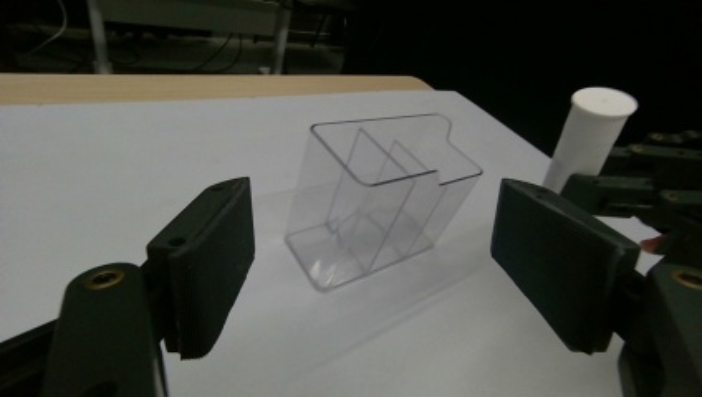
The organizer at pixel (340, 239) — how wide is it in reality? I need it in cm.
14.6 centimeters
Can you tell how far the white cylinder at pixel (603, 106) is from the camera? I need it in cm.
17.2 centimeters
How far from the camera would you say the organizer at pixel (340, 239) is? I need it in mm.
223 millimeters
